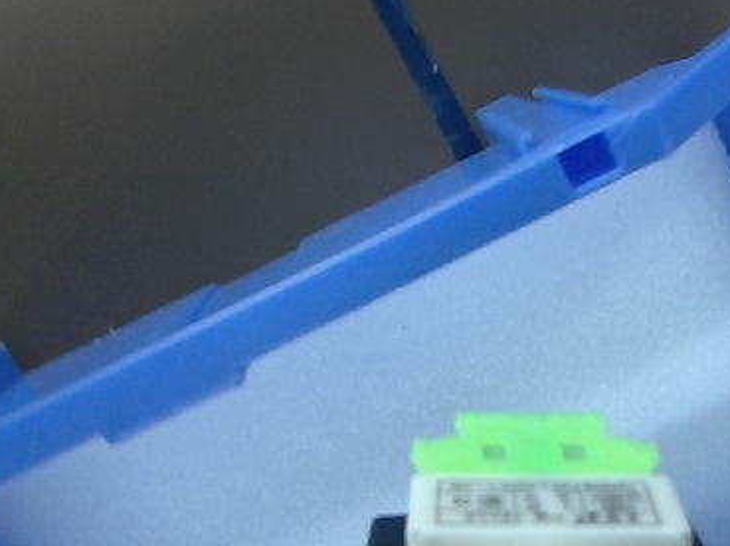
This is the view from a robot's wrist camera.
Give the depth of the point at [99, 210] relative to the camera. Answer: 0.334 metres
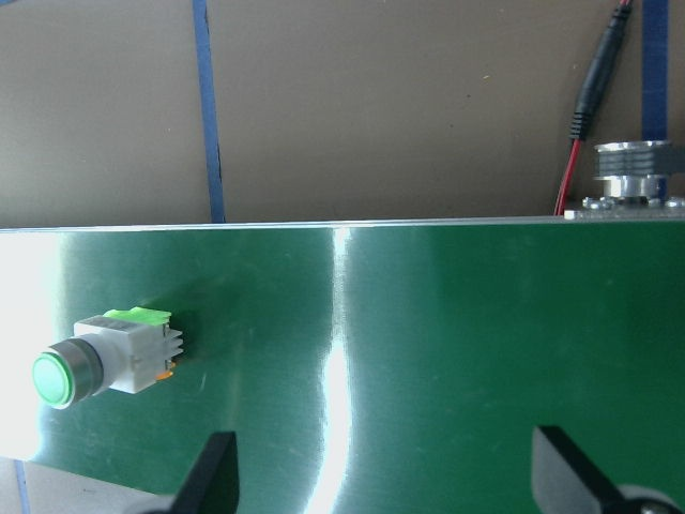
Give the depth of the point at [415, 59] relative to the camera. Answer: 0.258 metres
